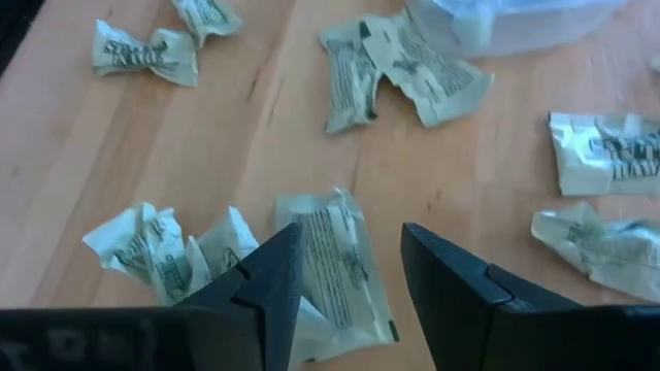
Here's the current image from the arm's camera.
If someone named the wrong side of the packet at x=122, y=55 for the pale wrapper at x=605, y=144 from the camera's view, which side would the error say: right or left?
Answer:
Left.
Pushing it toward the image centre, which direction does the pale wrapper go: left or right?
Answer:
Left.
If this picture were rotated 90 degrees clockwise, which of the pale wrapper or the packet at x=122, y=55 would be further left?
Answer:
The pale wrapper.
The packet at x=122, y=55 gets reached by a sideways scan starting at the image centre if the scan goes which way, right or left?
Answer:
Left.
